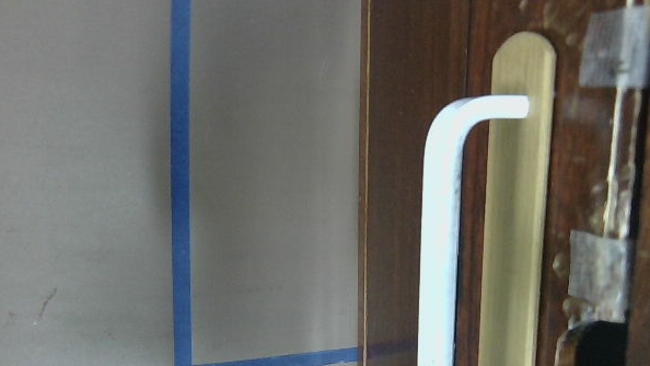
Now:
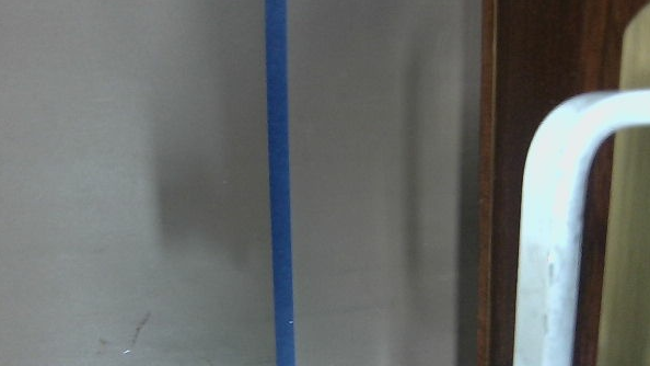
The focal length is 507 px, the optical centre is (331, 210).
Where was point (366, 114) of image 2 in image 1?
[258, 121]
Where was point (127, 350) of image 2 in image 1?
[34, 322]
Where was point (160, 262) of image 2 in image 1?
[68, 243]
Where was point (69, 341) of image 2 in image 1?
out of view
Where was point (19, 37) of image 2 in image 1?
out of view
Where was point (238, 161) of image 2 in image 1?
[142, 156]
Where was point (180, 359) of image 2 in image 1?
[83, 332]
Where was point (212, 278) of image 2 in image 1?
[116, 259]
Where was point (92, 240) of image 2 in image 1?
[5, 220]
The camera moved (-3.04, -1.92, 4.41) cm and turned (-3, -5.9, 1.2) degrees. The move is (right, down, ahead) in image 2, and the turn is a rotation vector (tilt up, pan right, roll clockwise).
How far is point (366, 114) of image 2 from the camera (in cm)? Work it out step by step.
In image 1: (258, 121)
Lens distortion: small
Corrected for the turn = (258, 121) rotated by (3, 5.9, -1.2) degrees = (308, 95)
Parallax in x = 308 - 366 = -58 px
Pixels from centre = 308 - 331 = -23 px
Depth = (focal length * move right - pixels from centre * move ahead) / parallax = (507 * (-3.04) - (-23) * 4.41) / (-58) = (-1541.28 - (-101.43)) / (-58) = -1439.85 / (-58) = 24.8 cm
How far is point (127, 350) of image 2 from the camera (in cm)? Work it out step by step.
In image 1: (34, 322)
Lens distortion: small
Corrected for the turn = (34, 322) rotated by (3, 5.9, -1.2) degrees = (105, 295)
Parallax in y = 295 - 350 = -55 px
Pixels from centre = 295 - 210 = 85 px
Depth = (focal length * move down - pixels from centre * move ahead) / parallax = (507 * (-1.92) - 85 * 4.41) / (-55) = (-973.44 - 374.85) / (-55) = -1348.29 / (-55) = 24.5 cm
